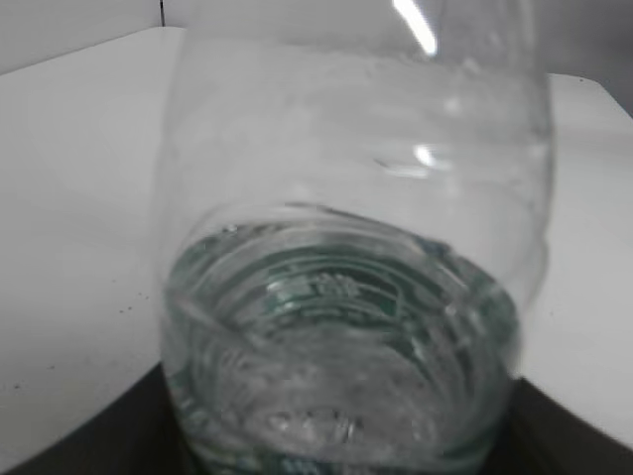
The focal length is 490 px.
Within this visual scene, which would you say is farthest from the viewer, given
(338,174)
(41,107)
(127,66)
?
(127,66)

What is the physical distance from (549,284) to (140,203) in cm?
22.6

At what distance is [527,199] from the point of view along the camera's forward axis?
1.054ft

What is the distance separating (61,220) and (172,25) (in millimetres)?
504

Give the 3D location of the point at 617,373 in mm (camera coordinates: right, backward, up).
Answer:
(123, -203, -55)

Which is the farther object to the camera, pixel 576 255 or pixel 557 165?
pixel 557 165

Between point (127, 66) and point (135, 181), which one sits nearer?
point (135, 181)

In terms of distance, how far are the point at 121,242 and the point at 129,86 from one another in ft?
0.825

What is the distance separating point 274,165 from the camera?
1.097ft

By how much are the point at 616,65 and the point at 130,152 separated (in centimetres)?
54.7

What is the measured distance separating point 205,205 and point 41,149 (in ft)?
0.446

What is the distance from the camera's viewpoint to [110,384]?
0.180 meters

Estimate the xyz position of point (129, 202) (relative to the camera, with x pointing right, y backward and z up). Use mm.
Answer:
(-108, -282, 20)

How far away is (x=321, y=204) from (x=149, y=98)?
0.731ft

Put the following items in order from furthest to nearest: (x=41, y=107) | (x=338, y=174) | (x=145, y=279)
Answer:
1. (x=41, y=107)
2. (x=338, y=174)
3. (x=145, y=279)

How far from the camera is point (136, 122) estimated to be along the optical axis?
0.381 m

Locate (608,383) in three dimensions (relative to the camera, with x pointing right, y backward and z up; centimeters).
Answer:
(11.7, -19.9, -5.8)

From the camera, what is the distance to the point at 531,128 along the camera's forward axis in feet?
1.411

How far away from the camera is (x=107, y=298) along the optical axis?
0.216 meters

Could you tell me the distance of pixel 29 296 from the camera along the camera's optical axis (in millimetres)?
213

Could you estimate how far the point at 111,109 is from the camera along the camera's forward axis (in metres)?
0.398

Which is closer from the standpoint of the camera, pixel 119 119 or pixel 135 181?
pixel 135 181

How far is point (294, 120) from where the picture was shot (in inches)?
15.76
